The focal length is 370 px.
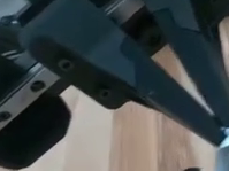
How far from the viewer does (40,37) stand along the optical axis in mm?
138

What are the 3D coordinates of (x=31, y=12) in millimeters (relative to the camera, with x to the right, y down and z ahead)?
(-30, -27, 155)

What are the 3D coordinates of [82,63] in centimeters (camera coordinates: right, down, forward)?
(-1.0, -0.7, 13.6)

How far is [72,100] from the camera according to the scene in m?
0.435

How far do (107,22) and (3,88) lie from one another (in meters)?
0.054

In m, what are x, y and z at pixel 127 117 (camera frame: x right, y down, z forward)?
(0.013, 0.032, 0.377)

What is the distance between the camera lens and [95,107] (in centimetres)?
41.0

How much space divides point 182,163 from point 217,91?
7.21 inches

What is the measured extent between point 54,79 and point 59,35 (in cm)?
3.0

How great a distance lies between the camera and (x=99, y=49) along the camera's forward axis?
0.135 metres

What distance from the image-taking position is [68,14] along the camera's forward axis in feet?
0.462

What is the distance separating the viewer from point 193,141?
317 millimetres

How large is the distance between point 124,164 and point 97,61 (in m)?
0.210

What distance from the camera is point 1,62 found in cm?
15.8

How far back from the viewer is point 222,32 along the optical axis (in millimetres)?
430

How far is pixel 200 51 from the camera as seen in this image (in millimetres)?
135
